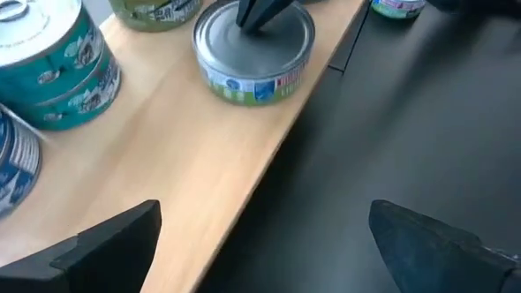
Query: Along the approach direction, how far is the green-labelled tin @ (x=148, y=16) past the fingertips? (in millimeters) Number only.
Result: 162
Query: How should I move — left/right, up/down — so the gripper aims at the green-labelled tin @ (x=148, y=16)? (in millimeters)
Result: 86 left, 88 up
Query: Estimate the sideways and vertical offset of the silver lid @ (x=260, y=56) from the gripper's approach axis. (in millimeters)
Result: 3 right, 57 up
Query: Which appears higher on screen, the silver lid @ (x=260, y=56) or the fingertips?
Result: the silver lid @ (x=260, y=56)
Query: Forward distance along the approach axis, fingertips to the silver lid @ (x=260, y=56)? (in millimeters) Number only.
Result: 109
